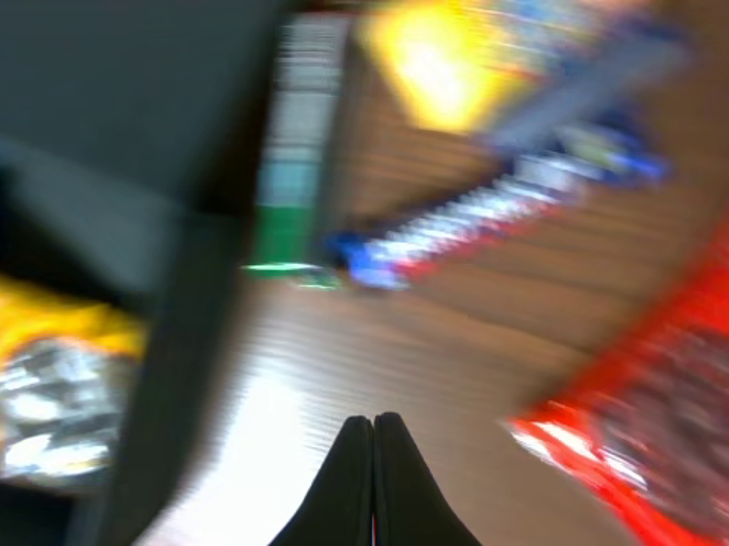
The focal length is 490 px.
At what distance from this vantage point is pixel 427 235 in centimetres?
22.4

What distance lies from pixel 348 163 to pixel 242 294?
0.089 meters

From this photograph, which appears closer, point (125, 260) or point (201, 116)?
point (201, 116)

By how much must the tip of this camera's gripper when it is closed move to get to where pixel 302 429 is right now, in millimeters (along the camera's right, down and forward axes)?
(-33, 50, 171)

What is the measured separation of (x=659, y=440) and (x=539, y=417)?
50 millimetres

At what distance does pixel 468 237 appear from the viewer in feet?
0.736

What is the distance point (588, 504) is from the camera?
0.247 m

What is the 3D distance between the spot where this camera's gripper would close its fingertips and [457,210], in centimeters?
14.7

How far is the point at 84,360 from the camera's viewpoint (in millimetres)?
248

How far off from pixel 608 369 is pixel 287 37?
213 mm

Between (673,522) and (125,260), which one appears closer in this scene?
(673,522)

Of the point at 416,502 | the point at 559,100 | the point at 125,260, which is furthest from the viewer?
the point at 125,260

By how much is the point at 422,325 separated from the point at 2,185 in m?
0.247

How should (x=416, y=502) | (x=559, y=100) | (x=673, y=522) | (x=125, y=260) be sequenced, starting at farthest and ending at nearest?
(x=125, y=260), (x=673, y=522), (x=559, y=100), (x=416, y=502)

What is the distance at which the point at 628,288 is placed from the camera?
0.765 ft

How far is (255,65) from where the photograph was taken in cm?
20.4

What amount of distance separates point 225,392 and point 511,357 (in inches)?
6.03

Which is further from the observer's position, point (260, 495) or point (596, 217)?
point (260, 495)

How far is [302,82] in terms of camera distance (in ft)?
0.745

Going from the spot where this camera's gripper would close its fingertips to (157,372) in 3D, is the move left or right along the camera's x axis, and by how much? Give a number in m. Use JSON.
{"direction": "left", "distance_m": 0.089}

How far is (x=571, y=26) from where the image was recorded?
184mm

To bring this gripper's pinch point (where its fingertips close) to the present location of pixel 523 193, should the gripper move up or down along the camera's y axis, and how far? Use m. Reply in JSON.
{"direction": "up", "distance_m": 0.070}

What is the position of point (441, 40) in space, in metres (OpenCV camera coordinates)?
(0.028, -0.086, 0.180)

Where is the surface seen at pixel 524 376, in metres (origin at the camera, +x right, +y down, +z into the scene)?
(0.080, 0.052, 0.245)

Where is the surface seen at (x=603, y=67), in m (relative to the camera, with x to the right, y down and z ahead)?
(0.093, -0.080, 0.189)

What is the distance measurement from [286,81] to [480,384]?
0.175m

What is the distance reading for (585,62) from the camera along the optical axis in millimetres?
189
